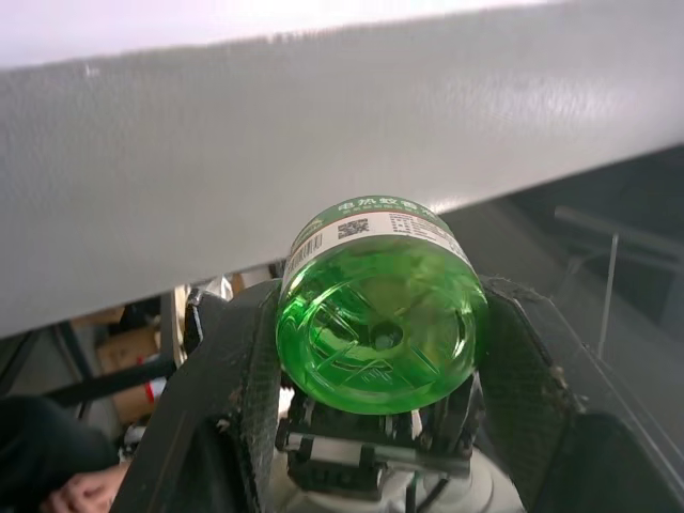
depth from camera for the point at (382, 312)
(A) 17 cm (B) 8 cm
(B)
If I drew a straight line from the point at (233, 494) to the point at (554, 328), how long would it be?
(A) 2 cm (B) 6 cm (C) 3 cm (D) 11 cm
(B)
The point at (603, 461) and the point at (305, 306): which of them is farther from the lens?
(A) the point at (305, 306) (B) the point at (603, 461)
(A)
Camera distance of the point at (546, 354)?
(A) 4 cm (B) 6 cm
(B)
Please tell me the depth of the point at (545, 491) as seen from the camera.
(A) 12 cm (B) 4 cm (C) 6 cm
(C)
